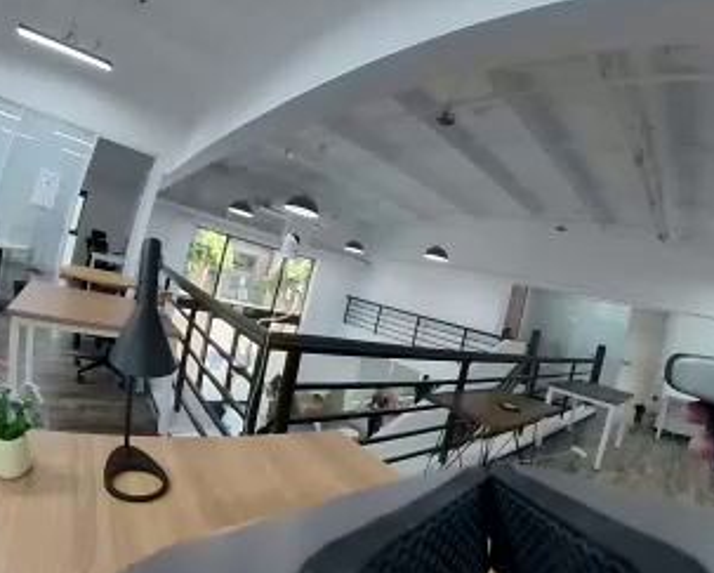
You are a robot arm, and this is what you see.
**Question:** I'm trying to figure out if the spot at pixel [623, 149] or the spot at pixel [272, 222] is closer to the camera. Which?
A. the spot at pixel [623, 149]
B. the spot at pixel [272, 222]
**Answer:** A

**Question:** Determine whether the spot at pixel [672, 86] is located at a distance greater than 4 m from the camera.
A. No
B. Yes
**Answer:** A

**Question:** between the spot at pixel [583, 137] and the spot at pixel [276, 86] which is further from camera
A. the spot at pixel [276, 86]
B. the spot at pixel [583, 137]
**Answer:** B

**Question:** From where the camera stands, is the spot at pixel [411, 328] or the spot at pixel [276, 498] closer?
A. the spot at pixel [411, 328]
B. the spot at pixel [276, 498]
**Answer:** B

